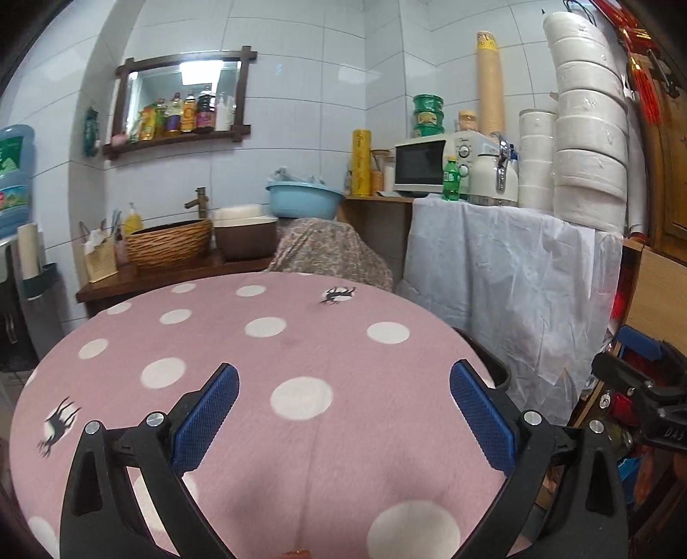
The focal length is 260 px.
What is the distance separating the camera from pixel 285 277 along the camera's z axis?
0.677m

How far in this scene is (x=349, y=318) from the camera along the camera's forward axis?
464 millimetres

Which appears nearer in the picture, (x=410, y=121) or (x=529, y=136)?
(x=529, y=136)

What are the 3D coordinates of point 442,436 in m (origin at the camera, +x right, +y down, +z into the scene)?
(0.095, 0.145, 0.217)

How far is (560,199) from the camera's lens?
47.5 centimetres

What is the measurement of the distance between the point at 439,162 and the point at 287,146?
793 mm

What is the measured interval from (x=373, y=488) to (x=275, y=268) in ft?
2.694

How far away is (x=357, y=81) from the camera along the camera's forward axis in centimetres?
125.3

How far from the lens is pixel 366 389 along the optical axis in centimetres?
29.0

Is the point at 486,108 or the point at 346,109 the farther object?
the point at 346,109

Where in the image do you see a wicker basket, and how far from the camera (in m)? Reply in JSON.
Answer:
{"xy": [168, 245], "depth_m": 0.743}

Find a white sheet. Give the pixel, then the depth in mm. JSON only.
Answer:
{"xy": [515, 275], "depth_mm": 581}

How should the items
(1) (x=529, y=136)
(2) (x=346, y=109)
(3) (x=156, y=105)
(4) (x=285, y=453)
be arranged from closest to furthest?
(4) (x=285, y=453)
(1) (x=529, y=136)
(3) (x=156, y=105)
(2) (x=346, y=109)

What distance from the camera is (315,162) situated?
133.0 cm

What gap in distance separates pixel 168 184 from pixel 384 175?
1.076m

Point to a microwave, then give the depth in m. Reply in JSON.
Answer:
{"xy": [434, 164], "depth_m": 0.913}

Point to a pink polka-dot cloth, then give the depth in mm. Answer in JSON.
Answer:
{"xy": [301, 344], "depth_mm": 381}

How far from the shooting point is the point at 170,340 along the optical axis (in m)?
0.363

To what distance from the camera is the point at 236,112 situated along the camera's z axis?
3.321 ft

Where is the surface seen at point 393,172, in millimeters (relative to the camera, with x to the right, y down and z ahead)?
(230, -551, 1156)

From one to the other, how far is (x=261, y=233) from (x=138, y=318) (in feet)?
1.689
